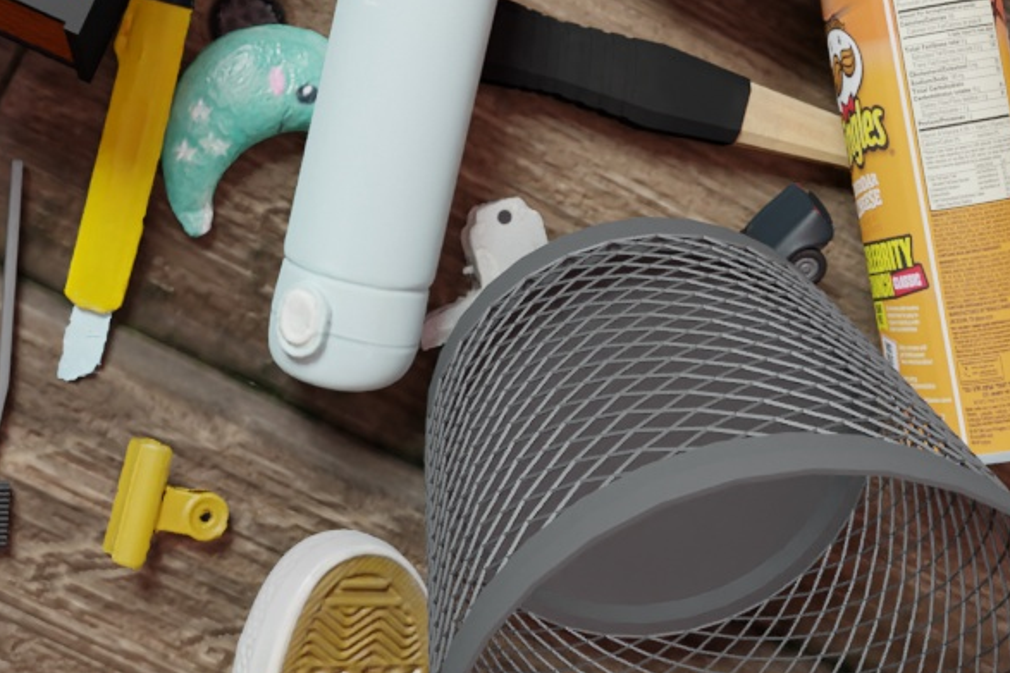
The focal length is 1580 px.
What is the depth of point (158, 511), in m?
0.650
